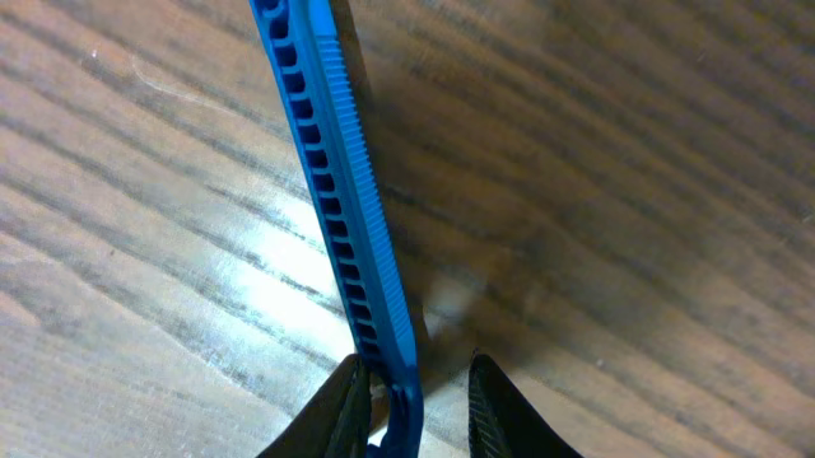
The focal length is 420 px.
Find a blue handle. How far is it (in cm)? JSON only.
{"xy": [296, 20], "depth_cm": 6.7}
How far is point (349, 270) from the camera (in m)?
0.09
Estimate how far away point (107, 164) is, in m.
0.09
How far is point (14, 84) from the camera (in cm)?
8.2
